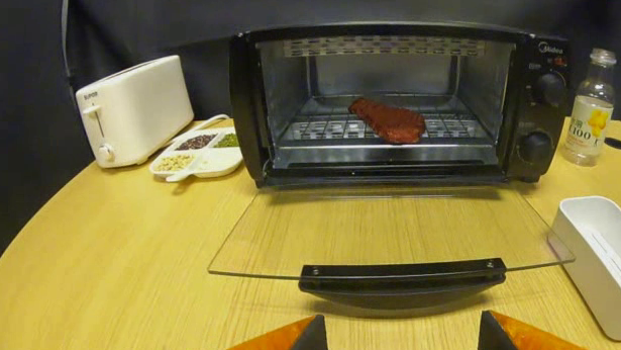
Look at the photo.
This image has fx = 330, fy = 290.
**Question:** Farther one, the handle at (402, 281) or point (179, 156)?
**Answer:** point (179, 156)

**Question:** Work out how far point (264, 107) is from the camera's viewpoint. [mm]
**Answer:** 314

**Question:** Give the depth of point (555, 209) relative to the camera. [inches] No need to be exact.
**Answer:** 10

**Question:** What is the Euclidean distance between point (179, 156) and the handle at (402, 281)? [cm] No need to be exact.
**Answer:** 39

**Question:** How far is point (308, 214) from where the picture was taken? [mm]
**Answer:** 320

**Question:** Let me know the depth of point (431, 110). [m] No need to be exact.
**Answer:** 0.43

